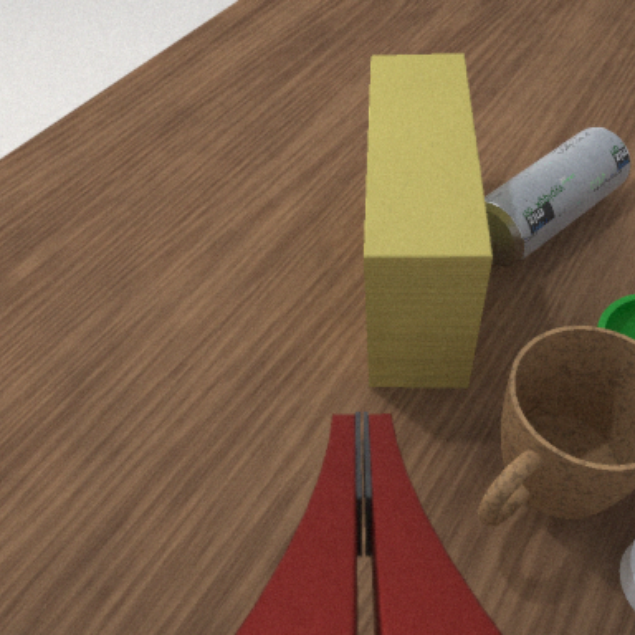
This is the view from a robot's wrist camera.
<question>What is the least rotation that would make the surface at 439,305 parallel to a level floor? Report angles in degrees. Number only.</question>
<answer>90</answer>
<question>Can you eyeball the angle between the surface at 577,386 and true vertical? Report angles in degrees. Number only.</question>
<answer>7</answer>
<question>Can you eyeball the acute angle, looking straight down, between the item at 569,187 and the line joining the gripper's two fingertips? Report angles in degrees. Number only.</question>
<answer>41</answer>
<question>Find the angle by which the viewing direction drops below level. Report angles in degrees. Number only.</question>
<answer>51</answer>
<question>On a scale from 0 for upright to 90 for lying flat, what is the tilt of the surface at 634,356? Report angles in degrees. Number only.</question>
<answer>1</answer>
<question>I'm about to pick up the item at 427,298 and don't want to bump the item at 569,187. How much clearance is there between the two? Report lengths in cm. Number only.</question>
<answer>0.6</answer>
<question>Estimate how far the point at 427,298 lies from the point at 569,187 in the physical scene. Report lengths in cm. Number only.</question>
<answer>18.3</answer>
